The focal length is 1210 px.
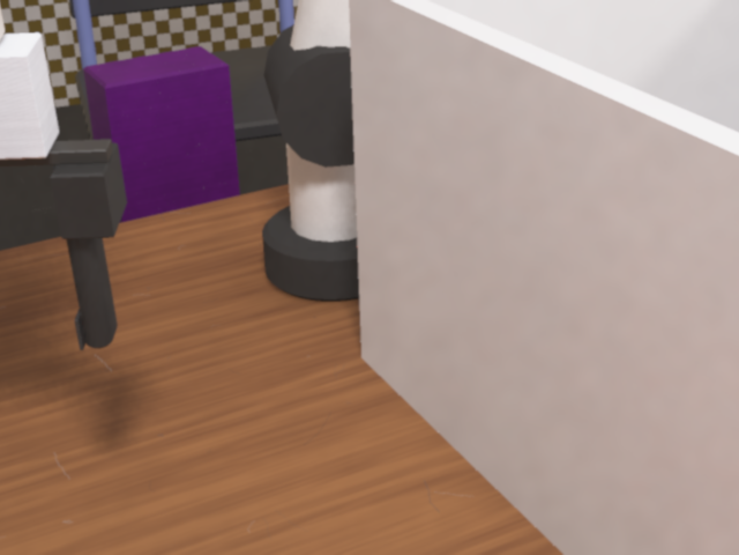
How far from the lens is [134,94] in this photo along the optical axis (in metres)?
1.578

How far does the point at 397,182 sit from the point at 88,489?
0.218 metres

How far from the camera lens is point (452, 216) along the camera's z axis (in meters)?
0.567

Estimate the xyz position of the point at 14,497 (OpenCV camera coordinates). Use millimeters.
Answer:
(-176, 109, 597)

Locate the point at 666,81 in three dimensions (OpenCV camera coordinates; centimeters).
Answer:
(17.5, -11.5, 71.3)

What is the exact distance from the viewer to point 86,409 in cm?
66.5

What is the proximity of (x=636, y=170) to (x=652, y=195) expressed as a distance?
0.012 metres

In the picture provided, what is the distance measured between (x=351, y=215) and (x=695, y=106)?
0.721 ft

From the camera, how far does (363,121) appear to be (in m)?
0.628

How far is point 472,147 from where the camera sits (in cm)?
53.4

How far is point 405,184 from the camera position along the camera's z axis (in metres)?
0.601

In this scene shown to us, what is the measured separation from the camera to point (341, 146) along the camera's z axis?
2.376 ft

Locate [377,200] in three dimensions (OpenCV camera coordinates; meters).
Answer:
(0.004, -0.040, 0.636)

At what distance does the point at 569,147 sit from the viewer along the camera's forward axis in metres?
0.469

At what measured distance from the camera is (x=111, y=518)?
0.581 meters

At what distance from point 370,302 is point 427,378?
6.5 cm
